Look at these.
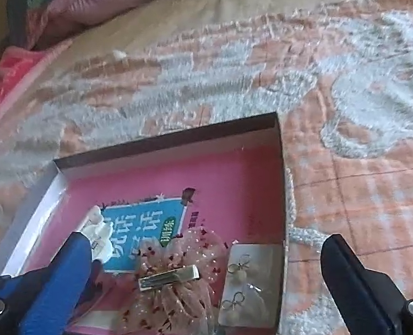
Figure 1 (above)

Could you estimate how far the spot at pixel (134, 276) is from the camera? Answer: 11.0 inches.
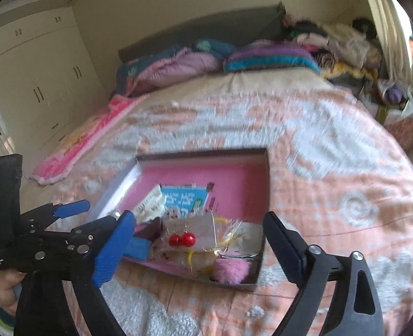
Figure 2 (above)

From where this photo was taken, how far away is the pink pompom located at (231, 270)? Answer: 5.6 inches.
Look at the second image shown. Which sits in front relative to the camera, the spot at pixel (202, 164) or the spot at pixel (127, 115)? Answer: The spot at pixel (202, 164).
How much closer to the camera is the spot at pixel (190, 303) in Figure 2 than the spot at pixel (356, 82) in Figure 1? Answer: 8.8 inches.
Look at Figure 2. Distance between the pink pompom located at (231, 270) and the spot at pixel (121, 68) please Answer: 64.6 inches.
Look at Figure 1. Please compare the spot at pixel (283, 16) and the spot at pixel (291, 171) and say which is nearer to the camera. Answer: The spot at pixel (291, 171).
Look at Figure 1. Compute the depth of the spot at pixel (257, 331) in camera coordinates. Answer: 8.0 inches.
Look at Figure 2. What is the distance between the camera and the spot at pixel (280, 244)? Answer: 3.4 inches.
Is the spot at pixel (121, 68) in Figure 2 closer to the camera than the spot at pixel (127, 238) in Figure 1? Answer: No.
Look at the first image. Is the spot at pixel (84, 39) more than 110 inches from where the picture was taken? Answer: No.
